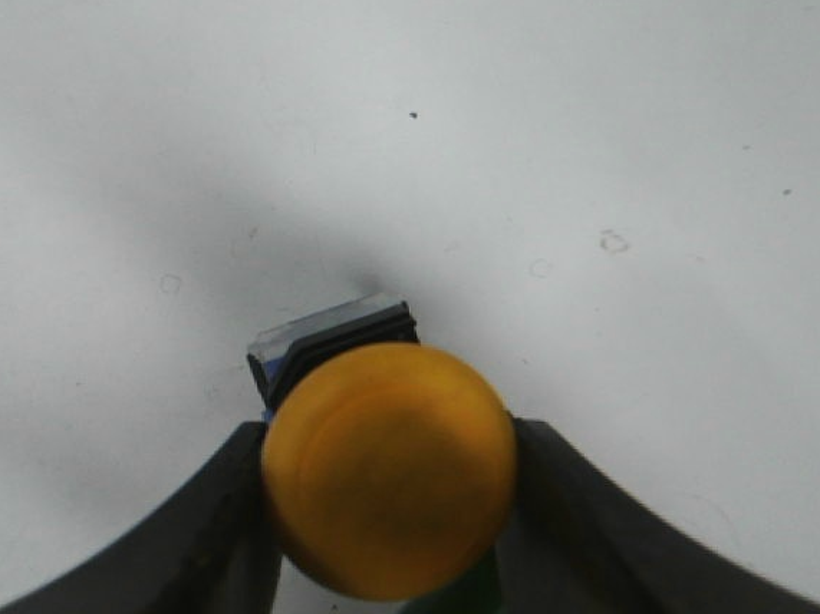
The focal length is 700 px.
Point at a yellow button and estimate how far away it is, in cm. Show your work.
Position in the image: (391, 461)
Opposite edges: (389, 343), (389, 598)
Size in pixels = 598 − 343 = 255 px
Actual size ≈ 3.7 cm
Depth = focal length × actual size / size in pixels = 700 × 3.7 / 255 = 10.2 cm
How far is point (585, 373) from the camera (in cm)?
21.4
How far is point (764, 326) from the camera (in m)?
0.220
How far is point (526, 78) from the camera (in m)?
0.197
